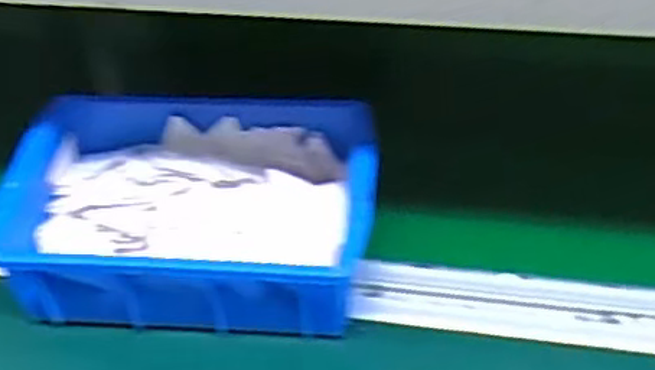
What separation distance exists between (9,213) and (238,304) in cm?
13.8

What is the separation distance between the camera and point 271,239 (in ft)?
1.542

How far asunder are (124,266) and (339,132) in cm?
15.4

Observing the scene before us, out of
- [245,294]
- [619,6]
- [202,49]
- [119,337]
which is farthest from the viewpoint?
[202,49]

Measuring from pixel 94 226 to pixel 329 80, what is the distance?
0.640 m

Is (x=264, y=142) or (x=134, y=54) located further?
(x=134, y=54)

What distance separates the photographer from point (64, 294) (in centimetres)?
46.1

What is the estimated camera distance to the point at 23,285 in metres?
0.461

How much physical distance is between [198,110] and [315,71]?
572mm

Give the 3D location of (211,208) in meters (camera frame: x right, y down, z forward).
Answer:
(-0.065, 0.013, 0.484)

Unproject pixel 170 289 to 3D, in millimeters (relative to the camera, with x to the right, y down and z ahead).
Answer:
(-82, 55, 449)

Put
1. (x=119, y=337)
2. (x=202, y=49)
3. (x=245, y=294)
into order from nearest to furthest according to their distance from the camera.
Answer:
(x=245, y=294) < (x=119, y=337) < (x=202, y=49)

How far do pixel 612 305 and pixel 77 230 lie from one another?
0.303 metres

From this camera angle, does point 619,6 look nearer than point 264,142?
No

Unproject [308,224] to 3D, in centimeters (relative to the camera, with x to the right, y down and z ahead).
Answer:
(-1.1, 2.2, 47.9)

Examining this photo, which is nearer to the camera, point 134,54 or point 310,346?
point 310,346

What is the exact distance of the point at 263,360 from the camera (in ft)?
1.527

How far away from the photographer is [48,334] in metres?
0.498

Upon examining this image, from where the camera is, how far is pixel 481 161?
38.94 inches

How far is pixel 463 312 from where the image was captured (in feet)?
1.582

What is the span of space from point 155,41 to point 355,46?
0.250m

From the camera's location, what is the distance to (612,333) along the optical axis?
0.472 metres

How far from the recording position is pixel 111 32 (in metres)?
0.872
